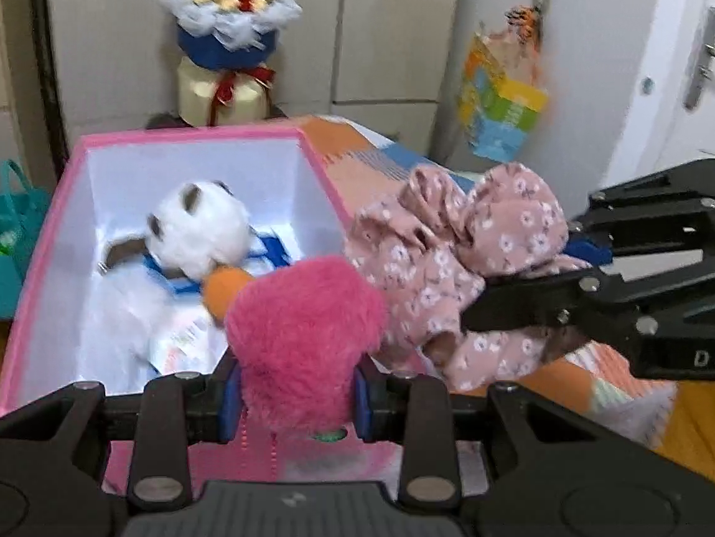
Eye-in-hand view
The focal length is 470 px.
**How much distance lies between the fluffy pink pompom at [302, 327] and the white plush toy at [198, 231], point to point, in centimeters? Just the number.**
22.4

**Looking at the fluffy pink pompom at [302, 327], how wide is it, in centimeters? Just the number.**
4.3

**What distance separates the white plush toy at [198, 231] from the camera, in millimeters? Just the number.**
335

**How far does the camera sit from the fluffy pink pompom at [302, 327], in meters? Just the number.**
0.125

